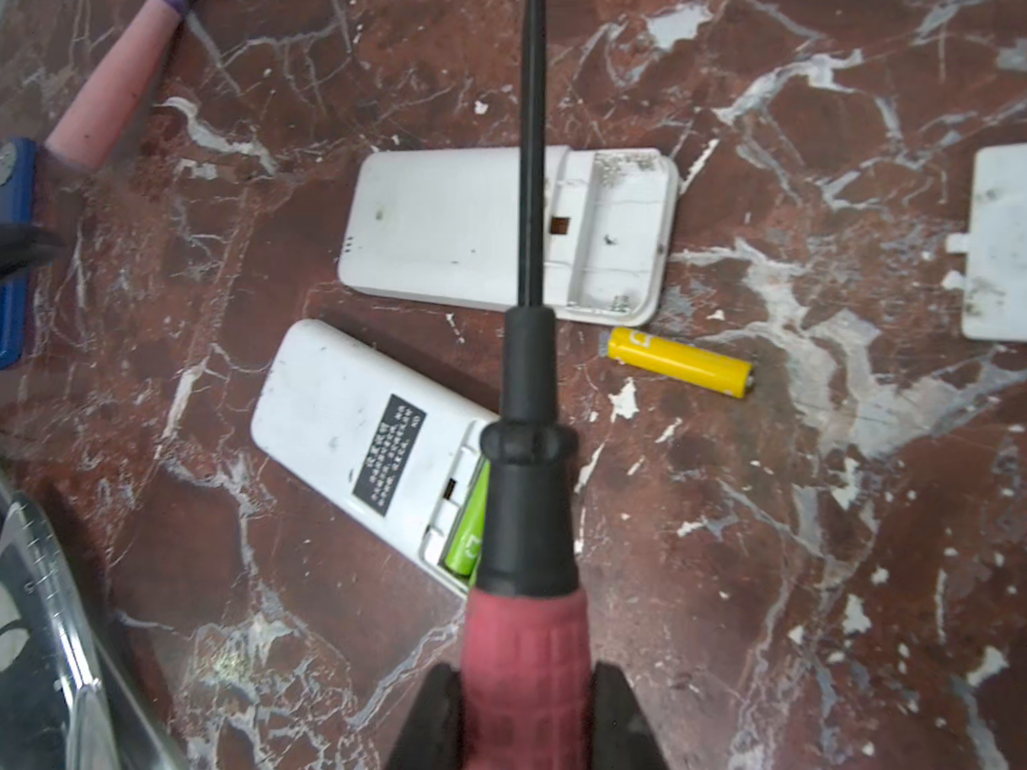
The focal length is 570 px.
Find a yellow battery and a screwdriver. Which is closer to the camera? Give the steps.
Yellow battery: at (636, 348), depth: about 17.8 cm
Screwdriver: at (524, 660), depth: about 8.2 cm
Depths: 8.2 < 17.8
Closer to the camera: screwdriver
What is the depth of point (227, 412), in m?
0.27
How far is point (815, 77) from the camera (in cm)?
17.6
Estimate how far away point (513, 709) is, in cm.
8.0
